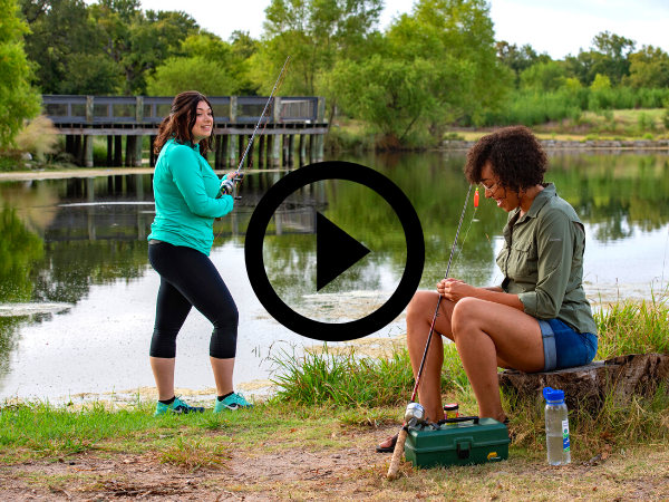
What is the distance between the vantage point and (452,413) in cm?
347

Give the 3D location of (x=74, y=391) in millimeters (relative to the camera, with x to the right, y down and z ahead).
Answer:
(-1727, 928, 5250)

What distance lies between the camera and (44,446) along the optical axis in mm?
3369

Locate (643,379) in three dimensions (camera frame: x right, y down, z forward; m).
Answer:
(1.36, 0.57, 3.48)

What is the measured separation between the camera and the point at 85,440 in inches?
139

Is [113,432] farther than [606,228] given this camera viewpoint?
No

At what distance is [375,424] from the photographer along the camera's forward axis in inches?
147

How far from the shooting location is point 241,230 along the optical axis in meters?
13.4

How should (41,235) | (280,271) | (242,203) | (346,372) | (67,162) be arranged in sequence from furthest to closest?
(67,162) > (242,203) > (41,235) > (280,271) > (346,372)

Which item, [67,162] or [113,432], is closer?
[113,432]

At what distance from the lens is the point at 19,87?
25.2 meters

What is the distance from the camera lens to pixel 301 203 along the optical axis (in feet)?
59.2

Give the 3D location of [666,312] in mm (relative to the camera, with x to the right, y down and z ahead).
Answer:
(2024, 378, 4828)

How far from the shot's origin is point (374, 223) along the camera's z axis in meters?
14.4

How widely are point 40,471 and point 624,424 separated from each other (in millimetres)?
2387

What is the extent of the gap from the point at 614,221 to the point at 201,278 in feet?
40.3

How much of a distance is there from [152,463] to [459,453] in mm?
1230

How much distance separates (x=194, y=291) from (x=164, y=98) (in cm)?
2843

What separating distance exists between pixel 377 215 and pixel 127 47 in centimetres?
5178

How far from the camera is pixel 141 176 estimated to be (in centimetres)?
2655

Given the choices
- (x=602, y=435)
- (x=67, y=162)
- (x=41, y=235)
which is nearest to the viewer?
(x=602, y=435)

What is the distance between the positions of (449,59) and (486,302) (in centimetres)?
5846

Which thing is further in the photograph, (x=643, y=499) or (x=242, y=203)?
(x=242, y=203)
